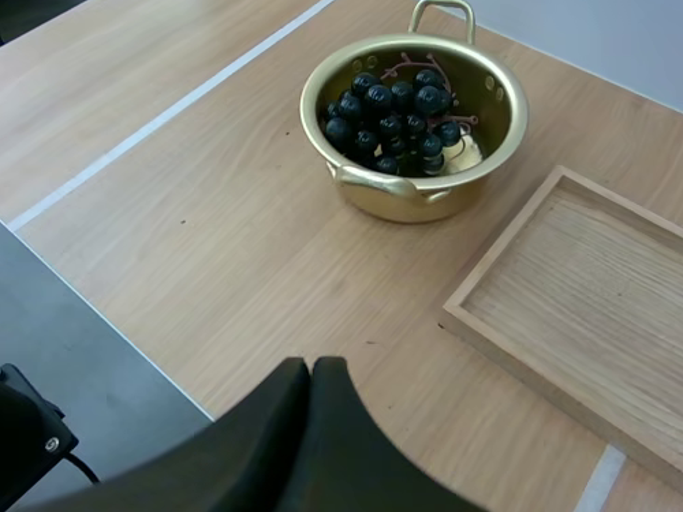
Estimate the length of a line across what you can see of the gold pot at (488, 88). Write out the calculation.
Actual span ≈ 15.9 cm
Edges: (370, 38), (469, 203)
Span in the image = √((469 - 370)² + (203 - 38)²) = 192 px
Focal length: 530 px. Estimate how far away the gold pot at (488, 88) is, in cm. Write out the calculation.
Depth = focal length · actual span / span in the image = 530 · 15.9 / 192 = 43.9 cm
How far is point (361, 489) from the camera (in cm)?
6.1
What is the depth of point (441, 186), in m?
0.346
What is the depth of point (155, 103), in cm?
49.8
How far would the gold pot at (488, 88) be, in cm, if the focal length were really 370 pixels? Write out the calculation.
Depth = focal length · actual span / span in the image = 370 · 15.9 / 192 = 30.6 cm
